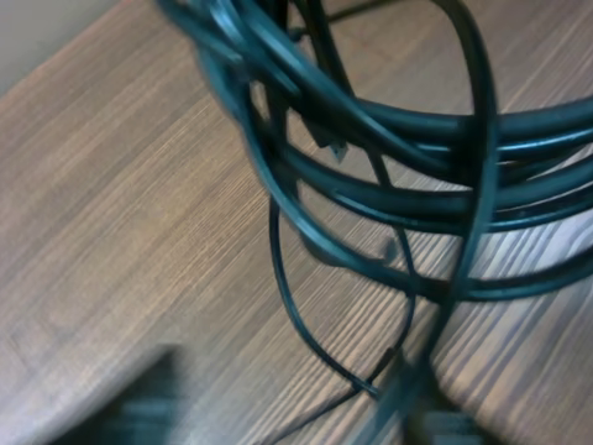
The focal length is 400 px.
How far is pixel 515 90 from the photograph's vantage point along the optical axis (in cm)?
41.3

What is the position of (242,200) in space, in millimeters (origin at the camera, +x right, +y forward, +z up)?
(-54, 400, 22)

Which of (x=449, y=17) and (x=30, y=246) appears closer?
(x=30, y=246)

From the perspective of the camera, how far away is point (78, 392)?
13.48 inches

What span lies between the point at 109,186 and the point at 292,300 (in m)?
0.238

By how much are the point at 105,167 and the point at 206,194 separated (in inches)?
5.06

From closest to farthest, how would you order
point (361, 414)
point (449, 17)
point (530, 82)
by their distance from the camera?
point (361, 414)
point (530, 82)
point (449, 17)

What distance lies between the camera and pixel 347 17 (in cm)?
48.5

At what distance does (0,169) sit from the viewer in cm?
45.7

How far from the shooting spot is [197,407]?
12.83 inches

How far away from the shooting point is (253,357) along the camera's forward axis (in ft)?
1.104

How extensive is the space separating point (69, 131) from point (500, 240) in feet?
1.572

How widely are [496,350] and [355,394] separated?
0.384 ft

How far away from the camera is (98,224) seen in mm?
410

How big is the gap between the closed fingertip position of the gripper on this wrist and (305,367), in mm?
249

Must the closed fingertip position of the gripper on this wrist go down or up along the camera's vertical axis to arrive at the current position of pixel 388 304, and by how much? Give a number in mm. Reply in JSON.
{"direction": "down", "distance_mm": 36}

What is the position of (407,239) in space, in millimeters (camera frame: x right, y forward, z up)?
(99, 362, -15)

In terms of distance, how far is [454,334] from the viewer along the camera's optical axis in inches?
12.83

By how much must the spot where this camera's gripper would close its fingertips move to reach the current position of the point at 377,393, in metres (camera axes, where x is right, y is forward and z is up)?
(0.066, 0.219, -0.100)

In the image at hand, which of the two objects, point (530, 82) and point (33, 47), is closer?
point (530, 82)

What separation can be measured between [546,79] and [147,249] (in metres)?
0.441

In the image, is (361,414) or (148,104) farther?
(148,104)

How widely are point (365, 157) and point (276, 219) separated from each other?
4.28 inches

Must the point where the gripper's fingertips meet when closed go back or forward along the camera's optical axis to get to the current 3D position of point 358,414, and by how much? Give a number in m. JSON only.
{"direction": "forward", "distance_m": 0.215}

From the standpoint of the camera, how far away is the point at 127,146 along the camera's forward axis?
0.446 metres

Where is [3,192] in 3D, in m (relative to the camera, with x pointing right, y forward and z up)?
(-0.332, 0.443, 0.034)

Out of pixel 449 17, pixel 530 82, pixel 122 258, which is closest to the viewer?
pixel 122 258
